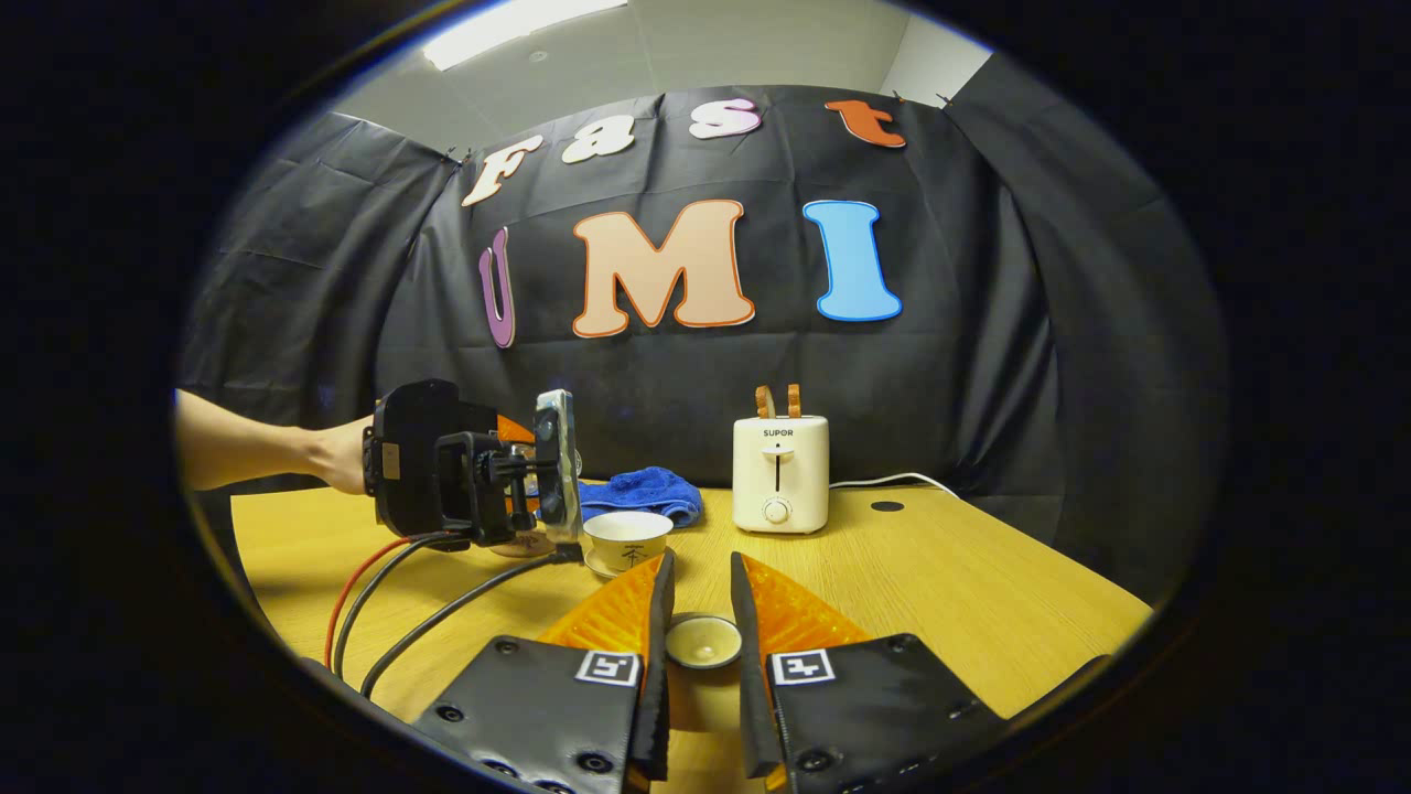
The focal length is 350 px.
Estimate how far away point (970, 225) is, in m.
0.501
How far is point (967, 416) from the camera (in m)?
0.548
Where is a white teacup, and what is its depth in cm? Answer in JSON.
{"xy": [629, 533], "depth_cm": 31.1}
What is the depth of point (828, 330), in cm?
60.9
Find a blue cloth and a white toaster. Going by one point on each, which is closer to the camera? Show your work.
Blue cloth: at (648, 489), depth ≈ 52.9 cm
White toaster: at (781, 444), depth ≈ 41.8 cm
Depths: 41.8 < 52.9
Closer to the camera: white toaster
